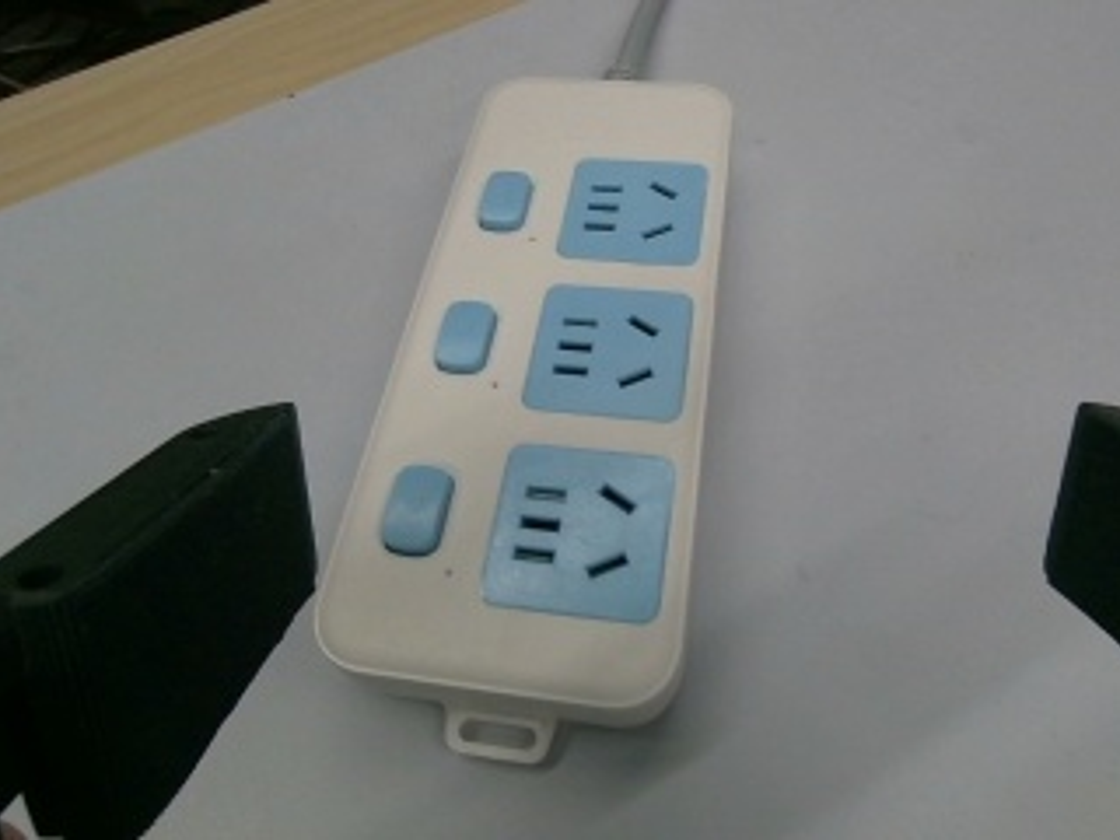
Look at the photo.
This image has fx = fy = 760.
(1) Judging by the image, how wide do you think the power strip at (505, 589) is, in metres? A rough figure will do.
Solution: 0.07 m
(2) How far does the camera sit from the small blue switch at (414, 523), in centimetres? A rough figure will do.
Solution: 15 cm
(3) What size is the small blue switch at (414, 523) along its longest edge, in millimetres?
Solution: 18 mm
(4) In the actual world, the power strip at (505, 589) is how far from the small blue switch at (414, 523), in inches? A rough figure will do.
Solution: 1 in
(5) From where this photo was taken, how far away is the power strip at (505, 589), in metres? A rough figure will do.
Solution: 0.14 m
